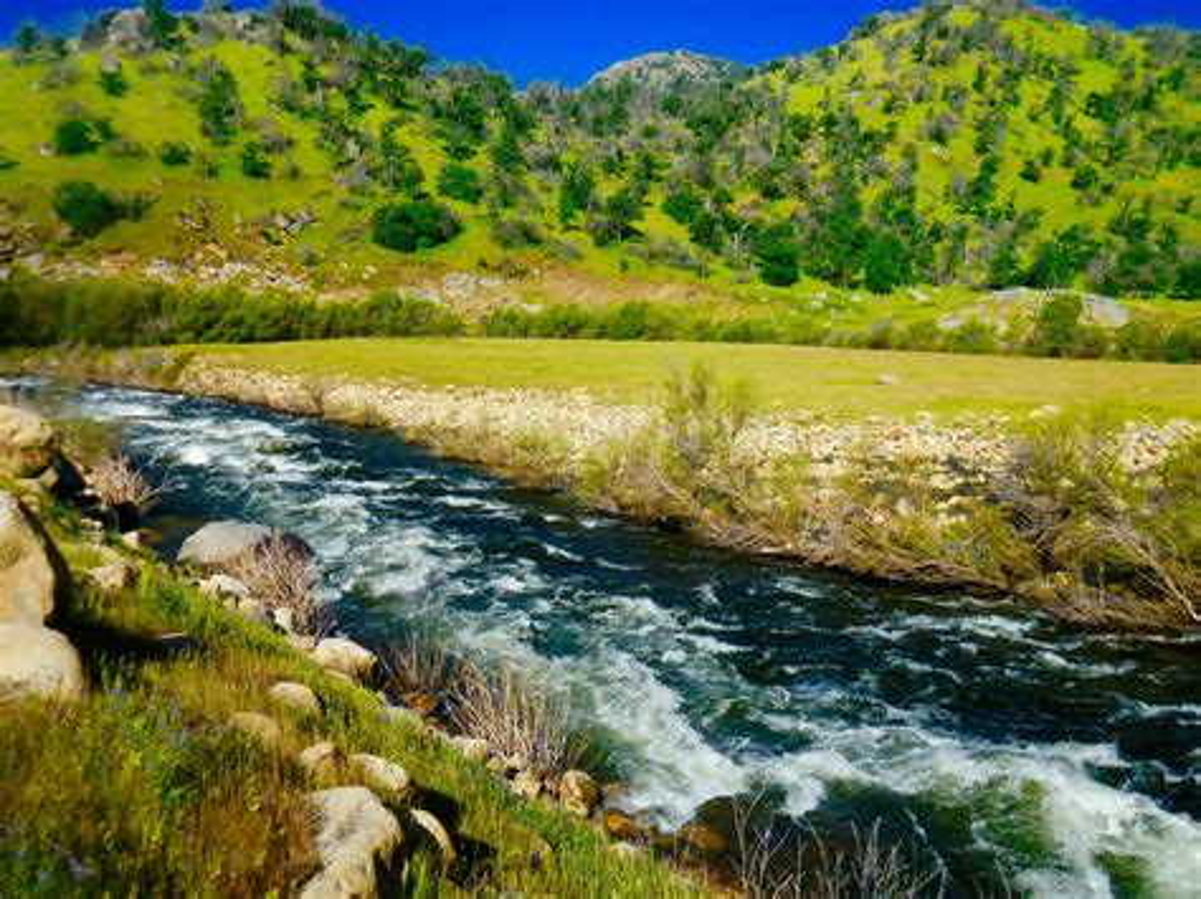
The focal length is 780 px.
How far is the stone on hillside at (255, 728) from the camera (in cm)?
536.7
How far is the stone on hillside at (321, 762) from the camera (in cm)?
502.9
